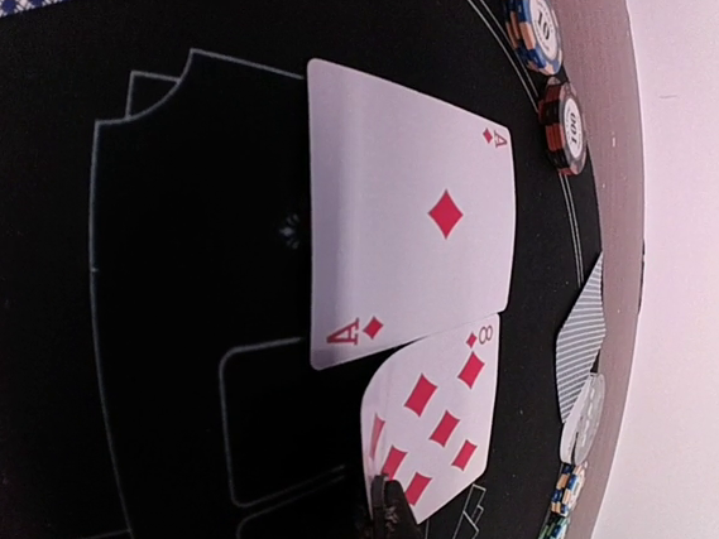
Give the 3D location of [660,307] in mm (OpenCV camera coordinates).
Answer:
(345, 44, 407)

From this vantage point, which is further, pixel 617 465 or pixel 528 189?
pixel 617 465

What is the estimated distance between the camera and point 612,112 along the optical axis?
268 mm

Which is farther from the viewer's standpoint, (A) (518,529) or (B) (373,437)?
(A) (518,529)

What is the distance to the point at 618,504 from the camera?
0.432 metres

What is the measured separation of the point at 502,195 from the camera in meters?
0.131

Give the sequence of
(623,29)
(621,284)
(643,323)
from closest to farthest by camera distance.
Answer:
(621,284) → (623,29) → (643,323)

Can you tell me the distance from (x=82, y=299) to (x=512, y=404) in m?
0.150

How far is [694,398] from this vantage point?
375mm

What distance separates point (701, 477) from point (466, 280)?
51.4 centimetres

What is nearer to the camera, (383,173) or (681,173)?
(383,173)

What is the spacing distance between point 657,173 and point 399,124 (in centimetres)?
45.9

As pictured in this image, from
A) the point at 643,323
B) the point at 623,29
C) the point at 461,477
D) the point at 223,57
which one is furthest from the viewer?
the point at 643,323

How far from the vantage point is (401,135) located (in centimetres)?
9.5

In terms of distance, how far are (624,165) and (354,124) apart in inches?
12.52

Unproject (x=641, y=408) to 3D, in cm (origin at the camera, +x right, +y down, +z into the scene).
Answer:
(33.9, 16.8, 42.1)

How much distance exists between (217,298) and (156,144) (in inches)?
1.05

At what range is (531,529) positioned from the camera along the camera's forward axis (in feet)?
0.672

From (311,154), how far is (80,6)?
0.049m

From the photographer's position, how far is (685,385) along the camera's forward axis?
1.258 feet

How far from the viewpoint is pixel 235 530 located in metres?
0.071

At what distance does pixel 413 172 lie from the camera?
0.098m

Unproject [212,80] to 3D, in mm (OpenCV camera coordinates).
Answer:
(-24, -31, 63)
